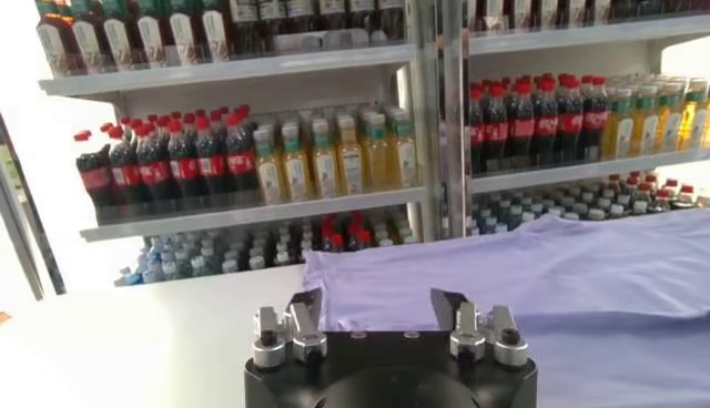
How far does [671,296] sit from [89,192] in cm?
112.8

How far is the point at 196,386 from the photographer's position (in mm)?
274

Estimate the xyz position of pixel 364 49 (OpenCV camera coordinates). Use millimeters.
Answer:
(15, -383, 880)

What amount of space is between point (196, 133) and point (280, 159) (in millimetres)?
216

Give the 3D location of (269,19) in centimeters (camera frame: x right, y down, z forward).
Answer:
(-21.7, -45.6, 87.8)

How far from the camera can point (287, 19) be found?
2.910ft

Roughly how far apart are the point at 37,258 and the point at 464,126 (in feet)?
6.090

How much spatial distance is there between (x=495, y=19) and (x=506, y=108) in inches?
9.01

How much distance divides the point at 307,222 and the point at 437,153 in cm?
49.7

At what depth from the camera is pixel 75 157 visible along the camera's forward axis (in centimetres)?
91.8

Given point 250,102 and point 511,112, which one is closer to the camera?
point 511,112

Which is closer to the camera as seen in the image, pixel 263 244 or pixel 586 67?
pixel 263 244

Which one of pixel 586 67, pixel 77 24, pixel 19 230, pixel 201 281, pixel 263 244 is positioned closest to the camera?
pixel 201 281

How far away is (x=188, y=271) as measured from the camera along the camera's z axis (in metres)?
1.027

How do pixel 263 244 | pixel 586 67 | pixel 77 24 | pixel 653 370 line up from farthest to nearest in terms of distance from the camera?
pixel 586 67, pixel 263 244, pixel 77 24, pixel 653 370

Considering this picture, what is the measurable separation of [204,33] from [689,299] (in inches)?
39.60

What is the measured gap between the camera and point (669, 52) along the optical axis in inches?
51.97

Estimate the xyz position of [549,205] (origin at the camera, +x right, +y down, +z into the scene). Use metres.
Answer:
(0.619, -0.006, 1.173)

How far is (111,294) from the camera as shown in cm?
41.9

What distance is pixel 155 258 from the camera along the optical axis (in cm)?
111.1

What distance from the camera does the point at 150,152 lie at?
2.941ft

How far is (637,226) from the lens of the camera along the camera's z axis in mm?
466
